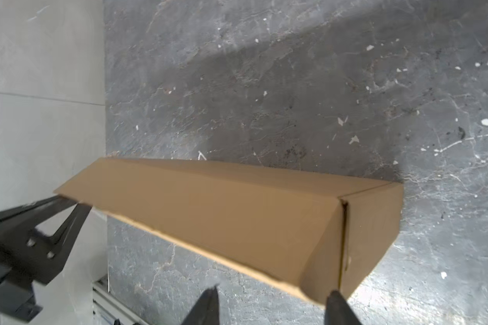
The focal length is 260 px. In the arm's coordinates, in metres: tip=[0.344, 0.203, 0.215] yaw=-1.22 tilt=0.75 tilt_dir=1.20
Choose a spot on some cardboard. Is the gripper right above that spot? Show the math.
Cardboard: at (301, 229)
Going straight down, the gripper lands at: (285, 294)
Offset right in the picture: about -0.005 m (as if seen from straight overhead; perspective puts the point's pixel right of the landing spot)
Offset up in the picture: about 0.019 m
Picture right, in the arm's axes = (cos(yaw), sin(yaw)) = (cos(-1.22), sin(-1.22)) = (0.344, -0.939)
Picture up, in the arm's axes = (-sin(yaw), cos(yaw)) = (0.939, 0.344)
Move = offset right * picture right + offset up * picture up = -0.005 * (0.344, -0.939) + 0.019 * (0.939, 0.344) = (0.016, 0.011) m
Goal = tip + move = (0.344, 0.203) + (0.016, 0.011) = (0.360, 0.214) m
Length of the move = sqrt(0.016^2 + 0.011^2) = 0.019 m
Lined up (within 0.02 m)? 0.019 < 0.02, so yes
